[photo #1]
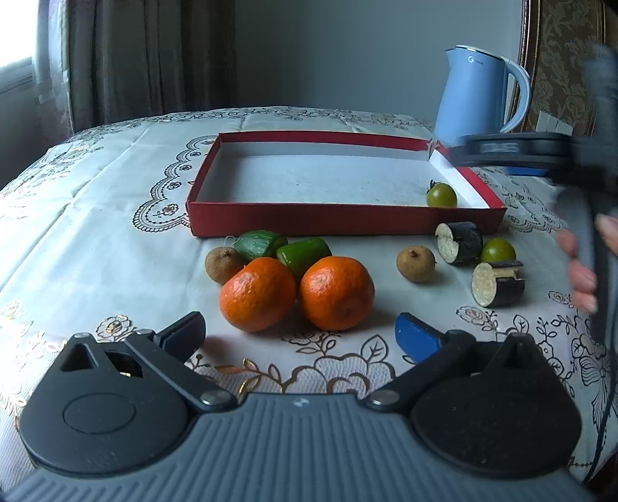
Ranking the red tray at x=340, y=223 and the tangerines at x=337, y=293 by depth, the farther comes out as the red tray.
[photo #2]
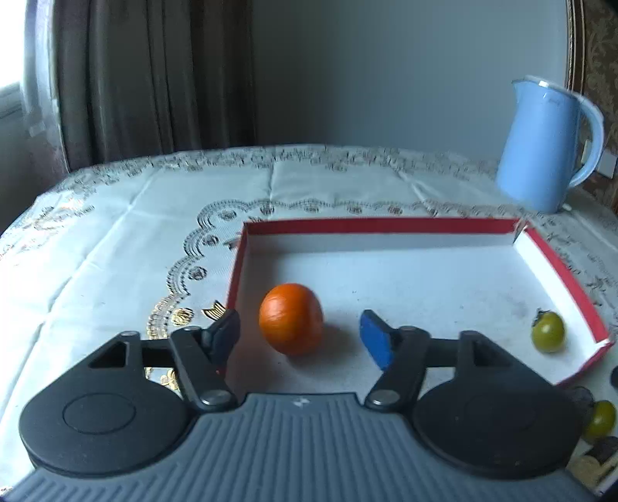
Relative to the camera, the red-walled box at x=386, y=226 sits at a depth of twenty-six centimetres.
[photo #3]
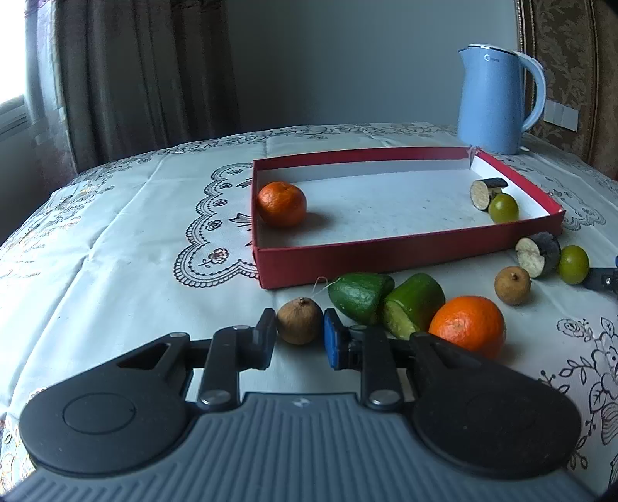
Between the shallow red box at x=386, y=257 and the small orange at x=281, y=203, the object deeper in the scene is the small orange.
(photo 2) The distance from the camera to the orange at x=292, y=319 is sixteen centimetres.
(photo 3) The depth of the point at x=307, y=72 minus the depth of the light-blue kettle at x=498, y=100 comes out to sixty-six centimetres.
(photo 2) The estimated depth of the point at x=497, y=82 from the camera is seventy-seven centimetres.
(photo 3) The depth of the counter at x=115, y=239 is twenty-seven centimetres.
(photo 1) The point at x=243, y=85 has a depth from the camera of one hundred twenty-one centimetres.
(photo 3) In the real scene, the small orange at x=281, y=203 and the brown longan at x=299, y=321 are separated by twelve centimetres, point to point.
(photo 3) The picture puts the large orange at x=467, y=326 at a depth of eleven centimetres.
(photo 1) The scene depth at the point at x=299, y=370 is fourteen centimetres.
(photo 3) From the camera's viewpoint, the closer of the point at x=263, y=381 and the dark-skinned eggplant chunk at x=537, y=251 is the point at x=263, y=381.
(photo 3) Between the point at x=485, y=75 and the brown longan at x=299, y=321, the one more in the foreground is the brown longan at x=299, y=321.
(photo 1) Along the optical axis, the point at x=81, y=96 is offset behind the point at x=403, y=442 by fifty centimetres.
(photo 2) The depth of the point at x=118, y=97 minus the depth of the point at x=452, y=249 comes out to twenty-nine centimetres.
